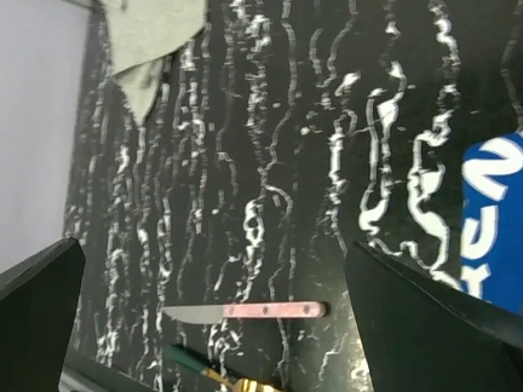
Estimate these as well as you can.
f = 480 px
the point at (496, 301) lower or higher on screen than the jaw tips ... lower
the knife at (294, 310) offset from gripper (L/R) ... right by 6.5 centimeters
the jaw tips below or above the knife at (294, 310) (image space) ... above
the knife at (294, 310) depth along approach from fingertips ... 8.4 centimeters
